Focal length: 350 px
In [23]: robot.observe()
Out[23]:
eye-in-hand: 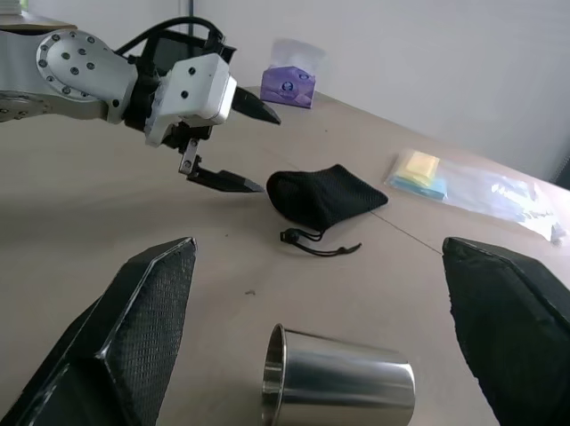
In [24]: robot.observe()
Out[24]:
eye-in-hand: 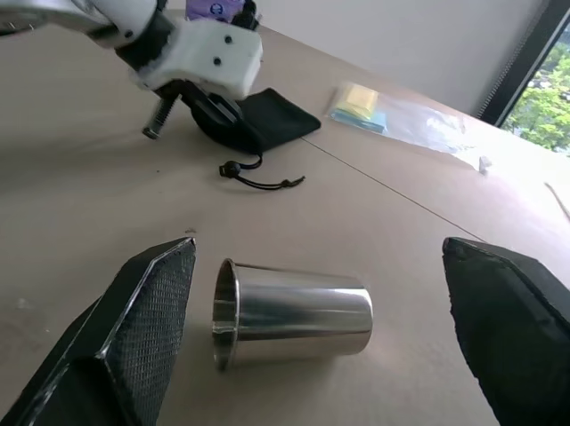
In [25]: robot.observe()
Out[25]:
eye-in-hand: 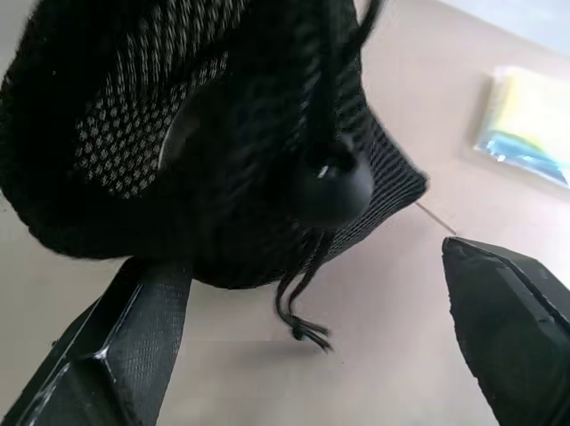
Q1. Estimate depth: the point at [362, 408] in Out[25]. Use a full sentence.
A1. The point at [362, 408] in Out[25] lies at roughly 11.6 cm from the camera.

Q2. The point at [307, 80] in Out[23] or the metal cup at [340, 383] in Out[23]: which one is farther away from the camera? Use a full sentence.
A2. Between the metal cup at [340, 383] in Out[23] and the point at [307, 80] in Out[23], the one that lies farther from the camera is the point at [307, 80] in Out[23].

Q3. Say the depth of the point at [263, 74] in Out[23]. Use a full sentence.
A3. Looking through the camera, the point at [263, 74] in Out[23] is about 74.7 cm away.

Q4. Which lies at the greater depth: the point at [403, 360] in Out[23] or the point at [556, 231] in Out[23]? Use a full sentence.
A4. Of the point at [403, 360] in Out[23] and the point at [556, 231] in Out[23], the camera is farther from the point at [556, 231] in Out[23].

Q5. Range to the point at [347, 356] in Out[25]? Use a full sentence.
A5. Measured from the camera, the point at [347, 356] in Out[25] is 12.5 cm away.

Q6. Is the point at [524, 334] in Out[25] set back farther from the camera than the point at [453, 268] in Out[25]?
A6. no

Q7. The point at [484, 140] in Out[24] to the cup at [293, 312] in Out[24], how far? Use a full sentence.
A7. Measured in 3D, the distance from the point at [484, 140] in Out[24] to the cup at [293, 312] in Out[24] is 50.8 cm.

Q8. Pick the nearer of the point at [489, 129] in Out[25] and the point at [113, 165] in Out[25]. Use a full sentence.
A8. Between the point at [489, 129] in Out[25] and the point at [113, 165] in Out[25], the lens is nearest to the point at [113, 165] in Out[25].

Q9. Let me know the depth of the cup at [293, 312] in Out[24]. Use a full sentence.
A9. The cup at [293, 312] in Out[24] has a depth from the camera of 17.8 cm.

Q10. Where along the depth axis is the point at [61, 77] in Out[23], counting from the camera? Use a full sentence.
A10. The distance from the camera to the point at [61, 77] in Out[23] is 25.2 cm.

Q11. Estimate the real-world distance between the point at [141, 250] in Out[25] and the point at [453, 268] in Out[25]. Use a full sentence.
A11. Measured point to point, the point at [141, 250] in Out[25] and the point at [453, 268] in Out[25] are 7.7 cm apart.

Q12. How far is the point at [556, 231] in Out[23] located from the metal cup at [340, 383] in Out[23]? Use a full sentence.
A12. Taking depth into account, the point at [556, 231] in Out[23] and the metal cup at [340, 383] in Out[23] are 42.7 cm apart.

